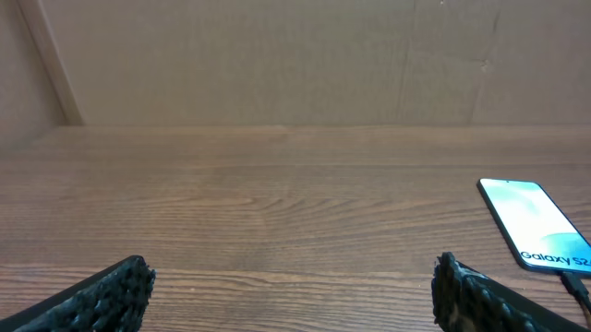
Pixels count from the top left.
### Would you need to slide right to line up with the phone?
yes

### Moving forward 8.4 centimetres along where it's aimed, does the hand stay short of the phone?
yes

